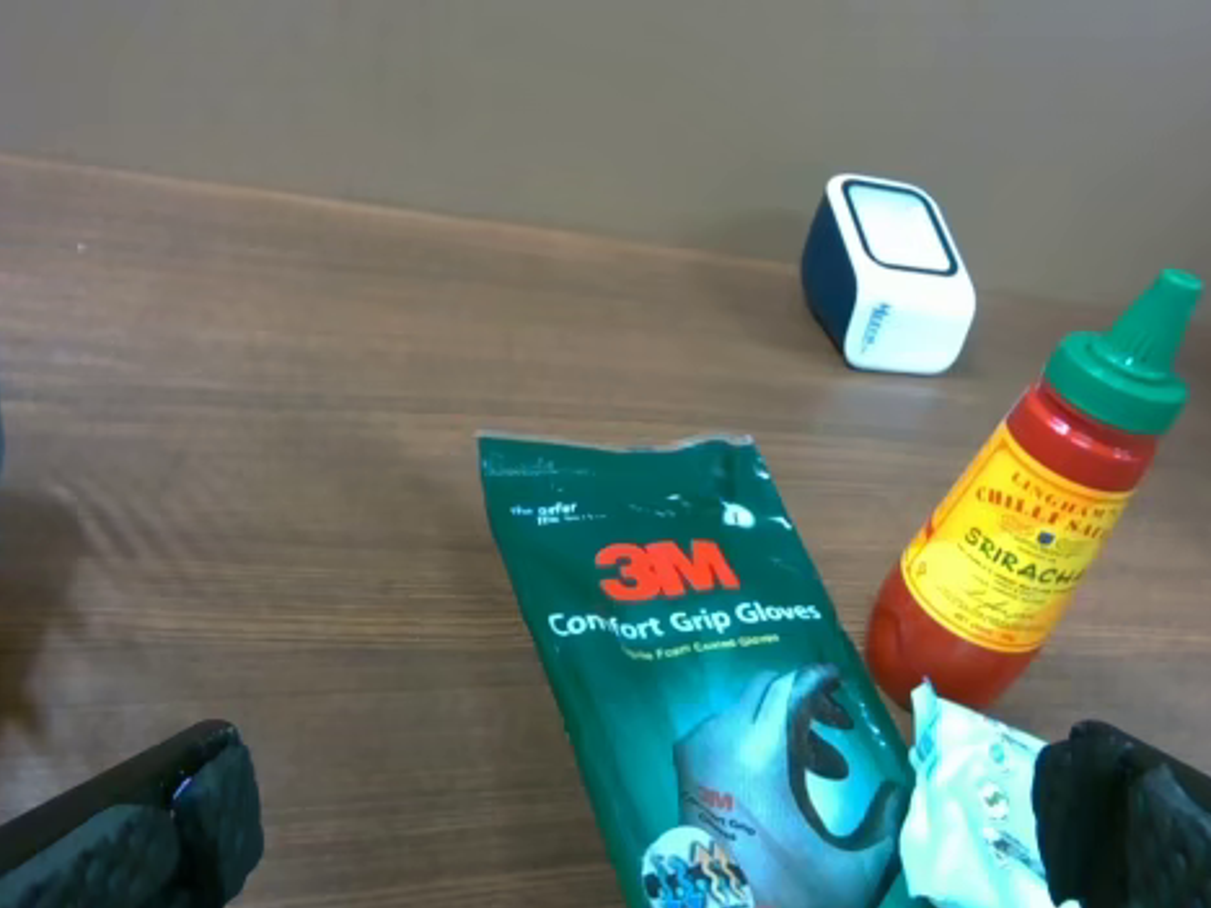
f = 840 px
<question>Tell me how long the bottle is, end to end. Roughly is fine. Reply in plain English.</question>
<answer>Based on the photo, the length of the bottle is estimated at 18 centimeters.</answer>
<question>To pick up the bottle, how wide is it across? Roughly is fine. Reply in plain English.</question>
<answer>The physical width of the bottle comes out to 5 centimeters.</answer>
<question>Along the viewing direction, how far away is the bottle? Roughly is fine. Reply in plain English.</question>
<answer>Measured from the camera, the bottle is 29 centimeters away.</answer>
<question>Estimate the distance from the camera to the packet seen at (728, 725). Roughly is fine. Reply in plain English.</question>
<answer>The depth of the packet seen at (728, 725) is 28 centimeters.</answer>
